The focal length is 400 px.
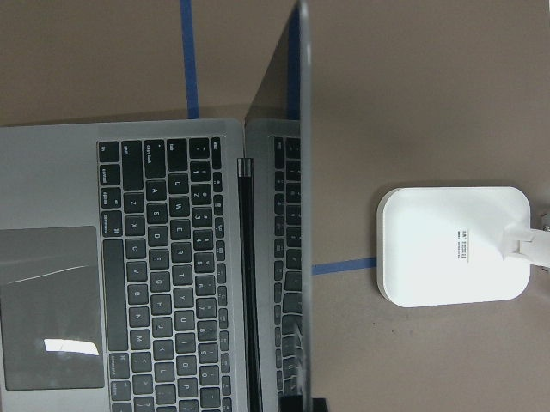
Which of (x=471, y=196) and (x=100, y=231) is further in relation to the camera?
(x=471, y=196)

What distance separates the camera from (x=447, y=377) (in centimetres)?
42.4

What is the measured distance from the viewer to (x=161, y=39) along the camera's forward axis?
36.2 centimetres

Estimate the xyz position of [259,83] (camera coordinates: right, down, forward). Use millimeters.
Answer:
(-14, -118, 380)

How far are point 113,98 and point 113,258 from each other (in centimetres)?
14.2

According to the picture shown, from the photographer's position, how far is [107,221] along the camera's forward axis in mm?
346

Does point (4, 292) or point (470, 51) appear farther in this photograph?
point (470, 51)

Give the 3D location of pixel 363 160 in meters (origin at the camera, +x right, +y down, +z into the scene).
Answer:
(0.089, -0.048, 0.402)

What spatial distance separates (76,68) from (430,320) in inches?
16.56

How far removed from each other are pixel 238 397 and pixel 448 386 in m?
0.23

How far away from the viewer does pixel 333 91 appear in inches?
15.55

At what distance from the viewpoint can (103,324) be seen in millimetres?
345

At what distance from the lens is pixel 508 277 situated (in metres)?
0.42

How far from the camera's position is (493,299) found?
0.42 meters

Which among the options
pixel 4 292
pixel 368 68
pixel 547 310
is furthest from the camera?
pixel 547 310

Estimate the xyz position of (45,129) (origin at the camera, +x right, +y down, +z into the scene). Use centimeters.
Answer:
(-19.4, -6.7, 33.7)

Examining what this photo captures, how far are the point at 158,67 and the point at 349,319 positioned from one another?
0.993 ft

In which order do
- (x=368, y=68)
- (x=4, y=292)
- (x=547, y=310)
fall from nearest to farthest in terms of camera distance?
(x=4, y=292), (x=368, y=68), (x=547, y=310)

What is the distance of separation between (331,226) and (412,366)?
0.565 feet

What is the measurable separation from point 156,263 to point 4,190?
13.8 centimetres

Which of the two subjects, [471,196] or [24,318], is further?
[471,196]

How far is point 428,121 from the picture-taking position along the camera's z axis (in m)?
0.42

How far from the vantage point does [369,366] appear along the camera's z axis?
406 millimetres
